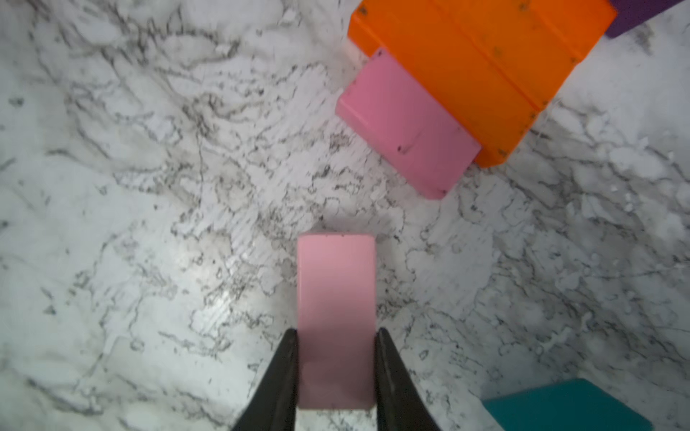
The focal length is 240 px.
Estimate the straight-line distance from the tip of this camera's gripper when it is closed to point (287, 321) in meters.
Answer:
0.03

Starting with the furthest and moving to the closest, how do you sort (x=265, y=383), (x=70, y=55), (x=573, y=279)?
(x=573, y=279) > (x=70, y=55) > (x=265, y=383)

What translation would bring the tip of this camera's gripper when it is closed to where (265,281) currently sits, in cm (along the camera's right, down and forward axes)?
(-3.4, -2.0, 1.8)

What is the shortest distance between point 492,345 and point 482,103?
4.36 inches

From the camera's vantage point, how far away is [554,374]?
0.13 m

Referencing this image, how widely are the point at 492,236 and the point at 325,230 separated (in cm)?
8.5

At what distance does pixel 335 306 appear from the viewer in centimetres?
8.8

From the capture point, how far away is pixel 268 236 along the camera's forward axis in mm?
113

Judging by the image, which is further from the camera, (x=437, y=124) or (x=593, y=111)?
(x=593, y=111)

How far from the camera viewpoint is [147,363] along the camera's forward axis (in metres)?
0.11

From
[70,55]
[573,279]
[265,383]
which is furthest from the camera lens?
[573,279]

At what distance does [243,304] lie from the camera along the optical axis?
11.2 cm

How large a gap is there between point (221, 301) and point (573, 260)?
0.18 metres

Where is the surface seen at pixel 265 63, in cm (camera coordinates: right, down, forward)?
(-3.4, -6.3, 11.1)

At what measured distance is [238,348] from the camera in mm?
112

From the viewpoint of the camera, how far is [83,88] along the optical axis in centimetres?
10.5

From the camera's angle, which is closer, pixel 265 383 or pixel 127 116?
pixel 265 383

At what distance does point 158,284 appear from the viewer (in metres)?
0.11

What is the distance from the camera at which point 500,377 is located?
125mm

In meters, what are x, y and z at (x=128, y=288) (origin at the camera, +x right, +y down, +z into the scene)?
(-0.093, 0.032, 0.108)

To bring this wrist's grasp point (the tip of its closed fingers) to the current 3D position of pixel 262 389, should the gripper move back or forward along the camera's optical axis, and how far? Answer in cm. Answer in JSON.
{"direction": "back", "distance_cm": 2.9}

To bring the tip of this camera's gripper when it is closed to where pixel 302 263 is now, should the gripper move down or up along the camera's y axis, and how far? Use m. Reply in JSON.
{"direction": "up", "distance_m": 0.033}

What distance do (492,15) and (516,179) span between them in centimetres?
7.1

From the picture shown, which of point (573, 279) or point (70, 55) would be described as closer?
point (70, 55)

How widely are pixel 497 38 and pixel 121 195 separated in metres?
0.18

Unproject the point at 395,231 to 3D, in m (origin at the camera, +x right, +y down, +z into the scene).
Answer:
(0.028, 0.009, 0.118)

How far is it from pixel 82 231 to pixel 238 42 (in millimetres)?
104
